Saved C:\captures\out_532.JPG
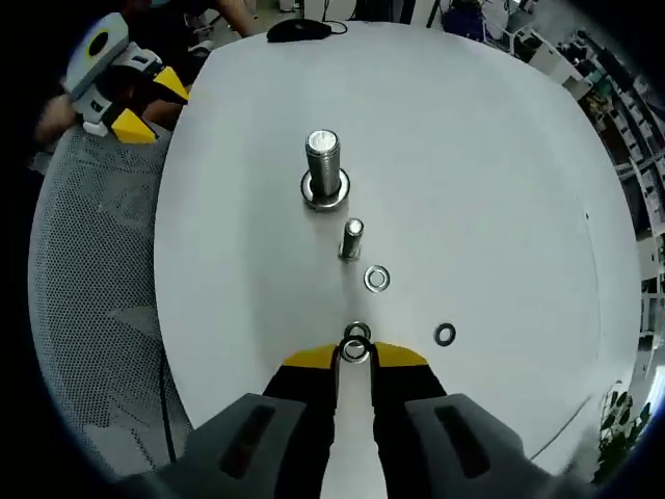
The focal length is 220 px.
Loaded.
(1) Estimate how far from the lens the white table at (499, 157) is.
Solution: 7.7 inches.
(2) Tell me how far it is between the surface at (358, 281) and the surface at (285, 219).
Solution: 2.9 inches.
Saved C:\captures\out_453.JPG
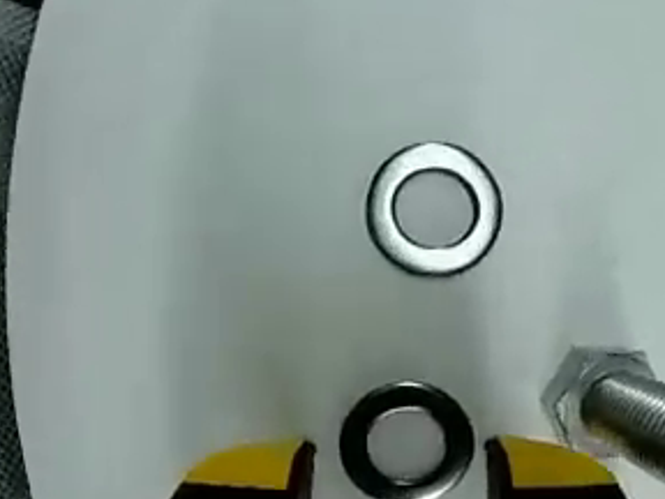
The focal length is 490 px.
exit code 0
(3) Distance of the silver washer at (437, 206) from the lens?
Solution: 5.1 inches.
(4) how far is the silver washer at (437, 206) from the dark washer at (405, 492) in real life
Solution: 3.2 inches.
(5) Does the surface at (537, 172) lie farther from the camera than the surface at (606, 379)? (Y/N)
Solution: Y.
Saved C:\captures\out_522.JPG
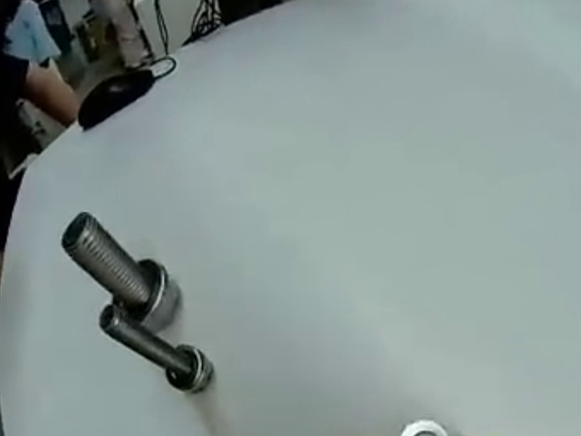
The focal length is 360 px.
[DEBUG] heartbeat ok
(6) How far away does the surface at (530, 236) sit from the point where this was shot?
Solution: 5.6 inches.
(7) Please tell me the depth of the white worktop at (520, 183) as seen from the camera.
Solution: 6.4 inches.
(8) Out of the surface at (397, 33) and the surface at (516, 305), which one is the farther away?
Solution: The surface at (397, 33).
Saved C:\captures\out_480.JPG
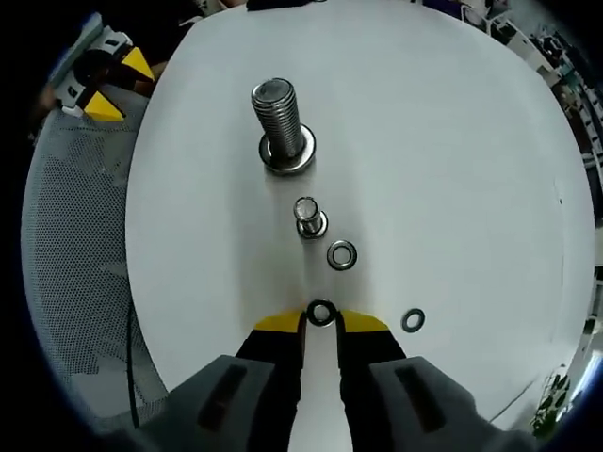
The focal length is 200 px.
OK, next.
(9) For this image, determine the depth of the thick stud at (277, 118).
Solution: 3.0 inches.
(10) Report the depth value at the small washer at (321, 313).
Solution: 4.8 inches.
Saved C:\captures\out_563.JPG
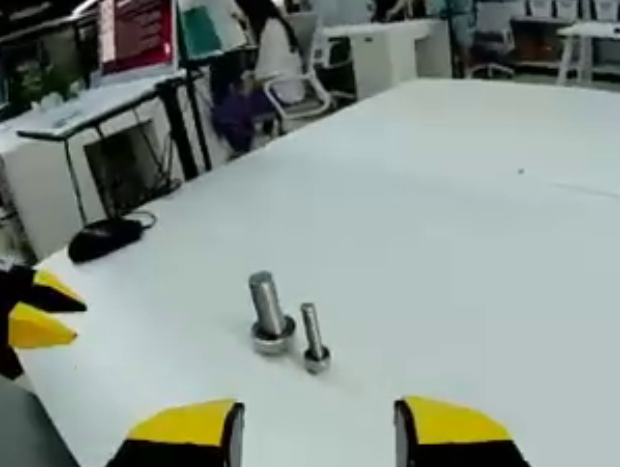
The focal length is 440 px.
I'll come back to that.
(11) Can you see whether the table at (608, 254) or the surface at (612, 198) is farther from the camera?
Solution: The surface at (612, 198).
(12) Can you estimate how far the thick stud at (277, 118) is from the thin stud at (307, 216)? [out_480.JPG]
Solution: 1.8 inches.
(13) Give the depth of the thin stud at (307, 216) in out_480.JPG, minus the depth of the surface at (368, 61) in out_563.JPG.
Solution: -149.9 inches.
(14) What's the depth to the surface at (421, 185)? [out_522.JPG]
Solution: 7.1 inches.
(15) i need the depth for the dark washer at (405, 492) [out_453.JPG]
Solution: 4.8 inches.
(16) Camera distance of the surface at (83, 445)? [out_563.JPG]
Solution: 10.5 inches.
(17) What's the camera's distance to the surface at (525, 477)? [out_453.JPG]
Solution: 3.2 inches.
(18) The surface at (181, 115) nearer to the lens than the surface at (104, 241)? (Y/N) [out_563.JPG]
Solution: N.
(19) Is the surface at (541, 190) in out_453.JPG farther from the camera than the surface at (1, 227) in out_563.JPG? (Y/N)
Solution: N.
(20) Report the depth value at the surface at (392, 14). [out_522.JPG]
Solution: 14.5 inches.
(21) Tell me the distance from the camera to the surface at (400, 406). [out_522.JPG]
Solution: 4.5 inches.
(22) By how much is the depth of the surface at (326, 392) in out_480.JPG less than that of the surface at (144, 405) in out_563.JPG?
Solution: 7.4 inches.
